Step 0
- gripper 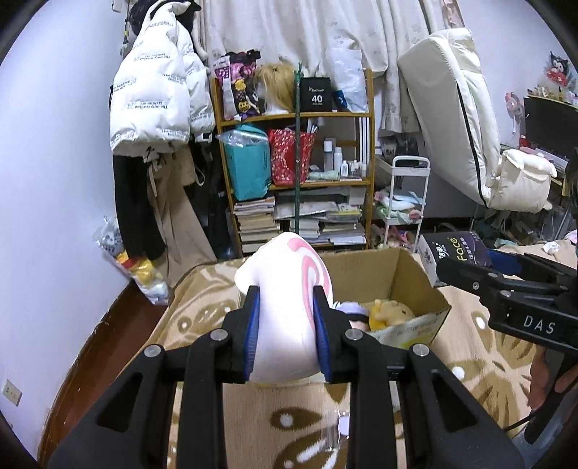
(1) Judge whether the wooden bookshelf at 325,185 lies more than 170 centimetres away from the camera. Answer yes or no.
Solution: No.
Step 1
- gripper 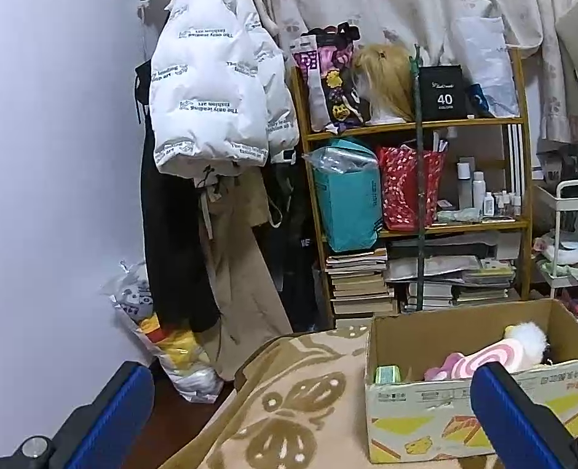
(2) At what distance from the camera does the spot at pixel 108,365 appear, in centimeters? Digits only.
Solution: 106
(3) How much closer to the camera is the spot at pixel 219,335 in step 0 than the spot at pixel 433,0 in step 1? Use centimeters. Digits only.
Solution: 95
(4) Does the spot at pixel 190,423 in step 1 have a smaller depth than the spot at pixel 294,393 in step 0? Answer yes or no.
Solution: No.
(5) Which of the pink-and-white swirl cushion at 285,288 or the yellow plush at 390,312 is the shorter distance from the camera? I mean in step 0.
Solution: pink-and-white swirl cushion
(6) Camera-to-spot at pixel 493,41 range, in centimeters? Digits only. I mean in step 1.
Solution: 92
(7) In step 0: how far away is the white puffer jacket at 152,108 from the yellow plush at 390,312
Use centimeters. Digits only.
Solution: 76
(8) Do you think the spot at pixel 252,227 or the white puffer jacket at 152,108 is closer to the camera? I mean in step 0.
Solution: white puffer jacket at 152,108
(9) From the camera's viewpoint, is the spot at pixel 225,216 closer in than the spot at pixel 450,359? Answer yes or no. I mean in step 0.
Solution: No.
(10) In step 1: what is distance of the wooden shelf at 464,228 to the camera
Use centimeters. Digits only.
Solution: 107
